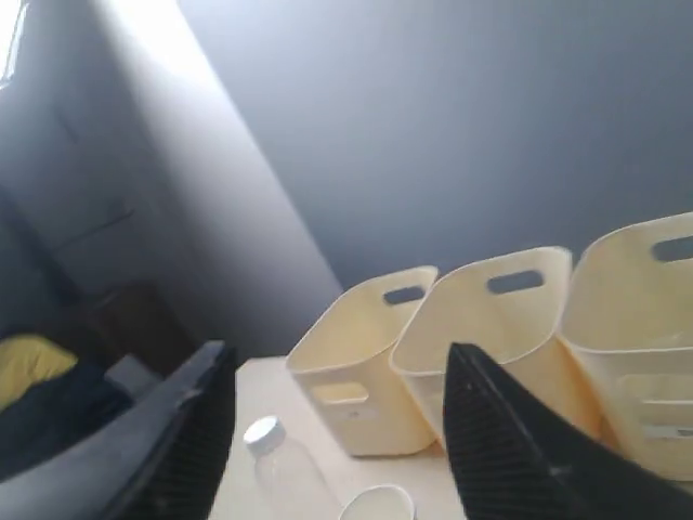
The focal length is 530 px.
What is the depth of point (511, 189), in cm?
100.1
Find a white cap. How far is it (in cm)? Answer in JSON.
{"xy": [265, 433], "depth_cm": 51.3}
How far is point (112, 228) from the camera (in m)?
1.87
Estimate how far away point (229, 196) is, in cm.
146.5
